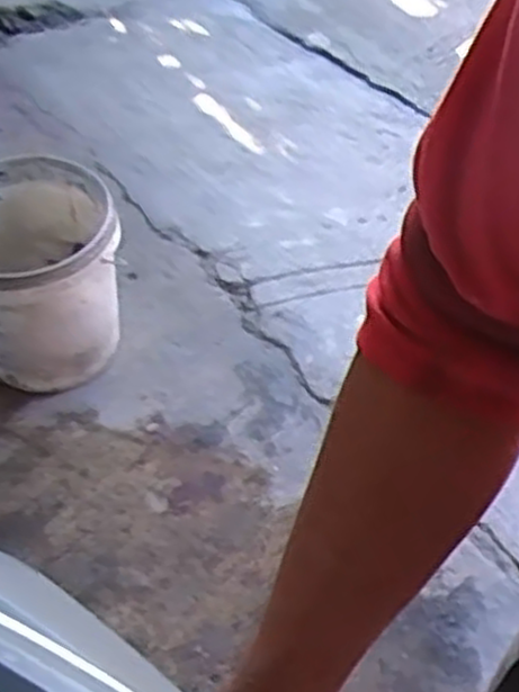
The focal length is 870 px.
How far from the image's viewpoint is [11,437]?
1522mm

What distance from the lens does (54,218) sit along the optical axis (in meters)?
1.565

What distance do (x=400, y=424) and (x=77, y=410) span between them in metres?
1.245

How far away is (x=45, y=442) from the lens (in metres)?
1.517

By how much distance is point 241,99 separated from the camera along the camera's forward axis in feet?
7.766

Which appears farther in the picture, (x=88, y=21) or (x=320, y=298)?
(x=88, y=21)

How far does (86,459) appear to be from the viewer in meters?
1.489

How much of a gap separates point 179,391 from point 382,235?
791 mm

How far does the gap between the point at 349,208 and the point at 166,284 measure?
2.012ft

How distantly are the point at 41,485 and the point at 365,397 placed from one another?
1.178 meters

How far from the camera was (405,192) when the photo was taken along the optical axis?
7.594 ft

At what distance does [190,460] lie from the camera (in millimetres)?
1494

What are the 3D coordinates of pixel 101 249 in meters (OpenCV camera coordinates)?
(-0.249, -0.151, 1.395)

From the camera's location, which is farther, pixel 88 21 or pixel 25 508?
pixel 88 21

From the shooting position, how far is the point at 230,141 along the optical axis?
7.050 feet

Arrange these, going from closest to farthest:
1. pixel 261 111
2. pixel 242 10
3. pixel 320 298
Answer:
pixel 320 298 → pixel 261 111 → pixel 242 10

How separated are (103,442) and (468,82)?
1.264 m

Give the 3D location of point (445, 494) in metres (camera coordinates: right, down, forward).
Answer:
(0.083, 0.067, 0.388)

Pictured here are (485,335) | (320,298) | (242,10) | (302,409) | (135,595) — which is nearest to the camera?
(485,335)

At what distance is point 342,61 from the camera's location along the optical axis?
2844 millimetres

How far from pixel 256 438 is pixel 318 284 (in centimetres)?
45.1

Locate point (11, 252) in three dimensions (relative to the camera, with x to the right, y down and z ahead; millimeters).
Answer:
(-450, -168, 1605)
